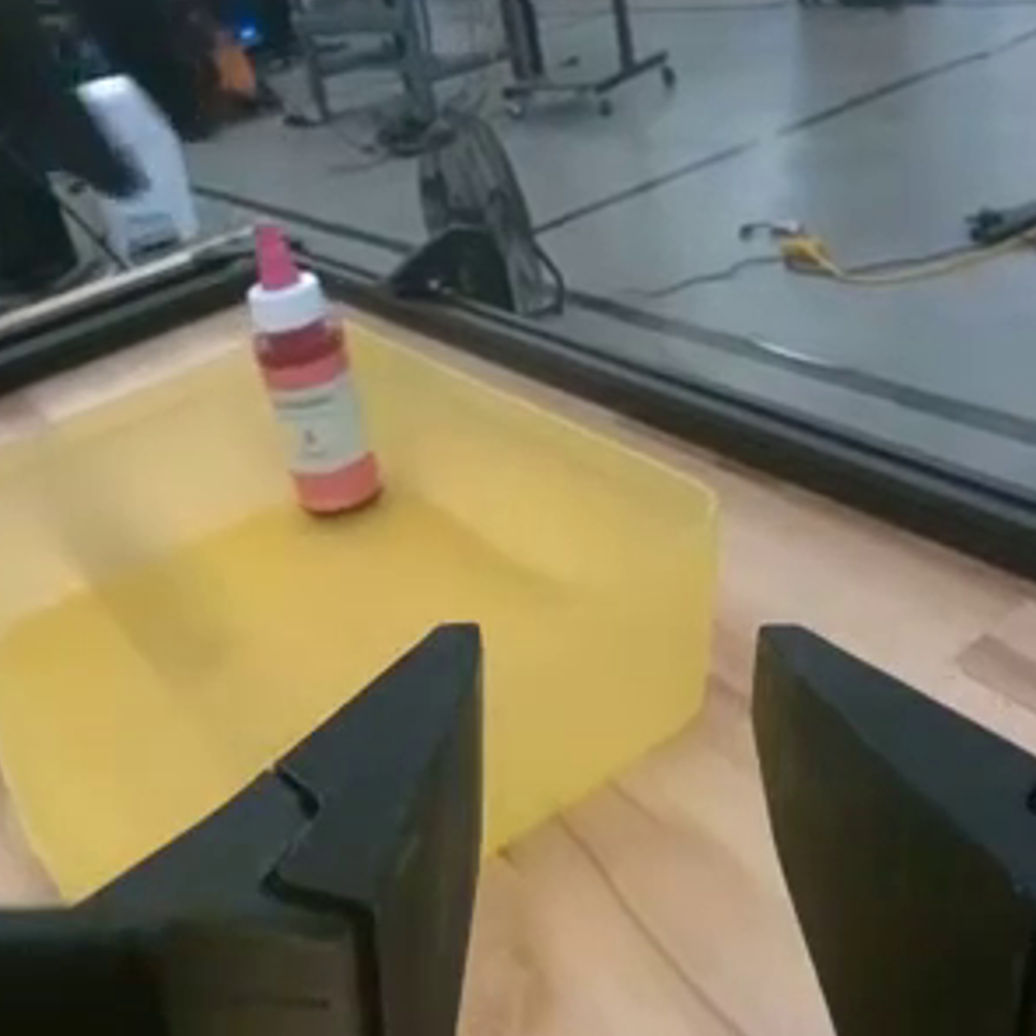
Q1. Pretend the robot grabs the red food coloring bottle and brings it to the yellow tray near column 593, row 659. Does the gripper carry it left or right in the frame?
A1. right

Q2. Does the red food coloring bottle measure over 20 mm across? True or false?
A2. true

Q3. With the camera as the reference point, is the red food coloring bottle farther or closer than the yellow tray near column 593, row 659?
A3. farther

